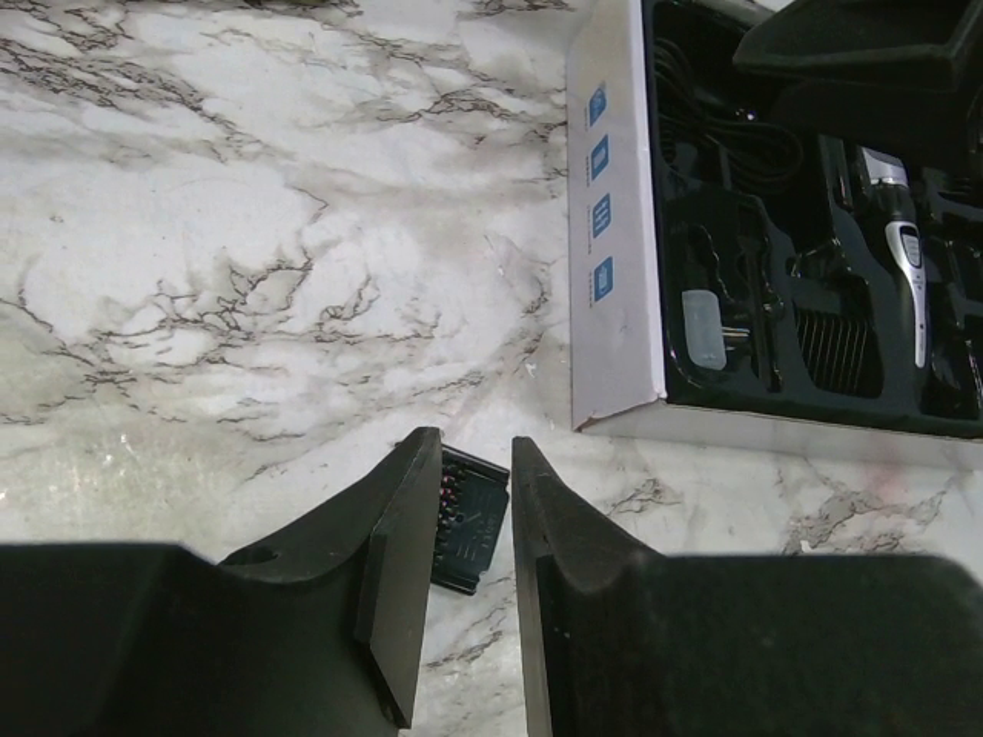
Input: How far the fingers are from the white box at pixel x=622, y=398? (in inches)
Output: 3.6 in.
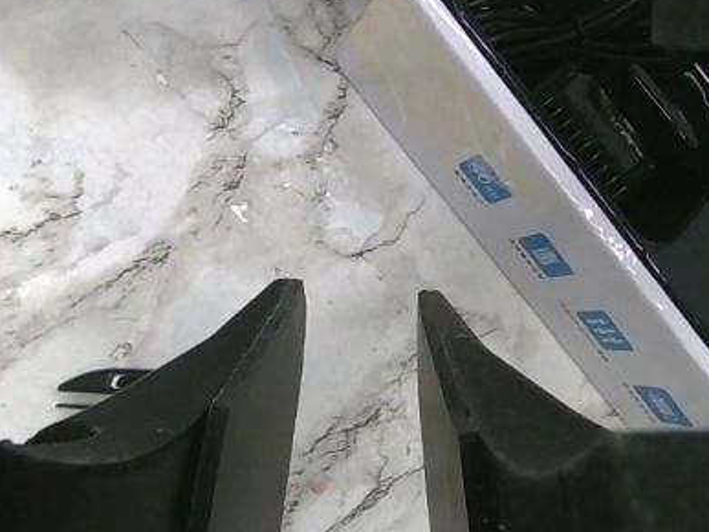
Input: How far the fingers are from the box at pixel x=625, y=180? (in inches)
Output: 3.7 in.
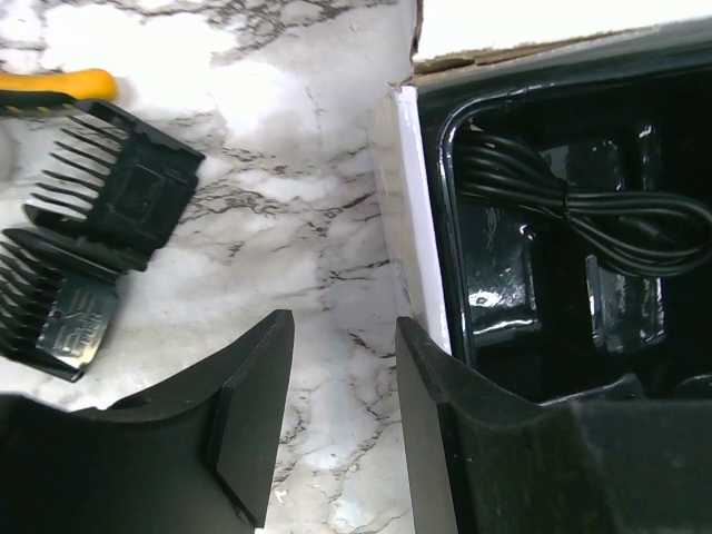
Input: How far the fingers are from the yellow handle? (in inches)
Output: 4.6 in.
